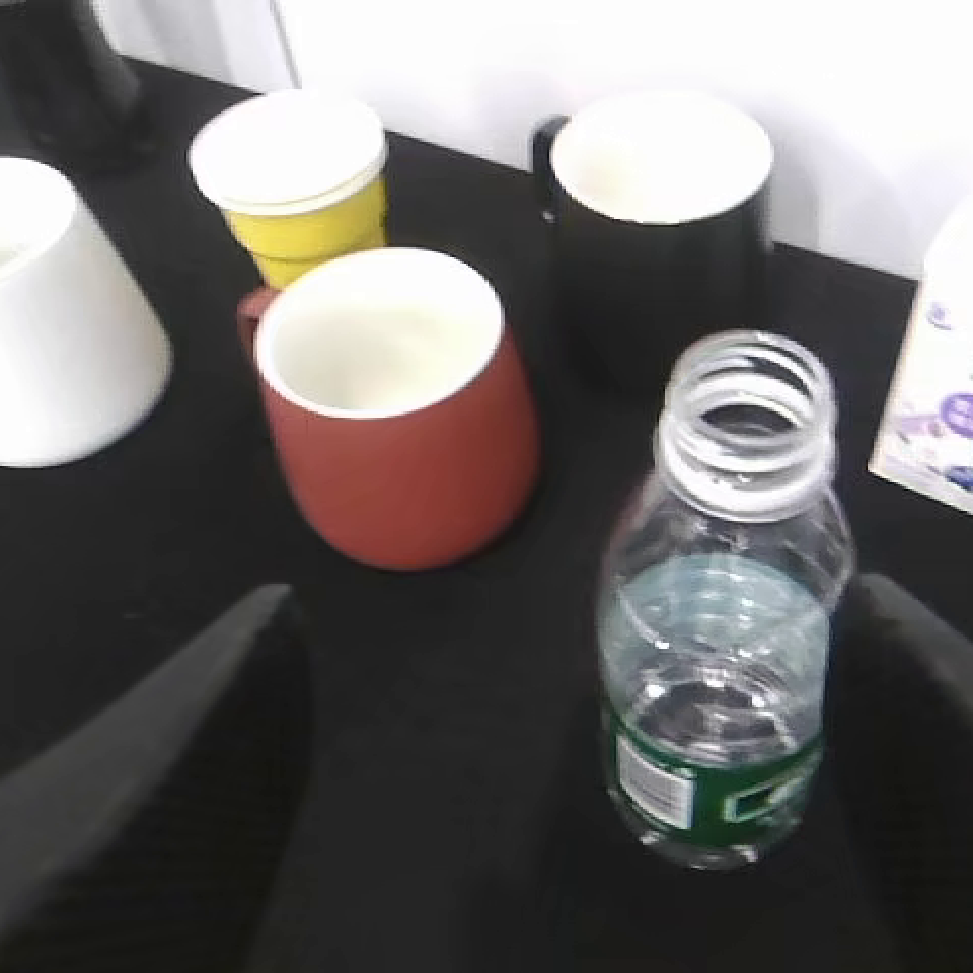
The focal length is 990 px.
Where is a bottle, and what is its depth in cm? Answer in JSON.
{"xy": [76, 92], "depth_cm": 51.4}
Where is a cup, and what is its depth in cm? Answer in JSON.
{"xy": [47, 345], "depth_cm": 36.0}
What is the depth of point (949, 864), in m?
0.09
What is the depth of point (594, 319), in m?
0.38
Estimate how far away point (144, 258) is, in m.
0.47
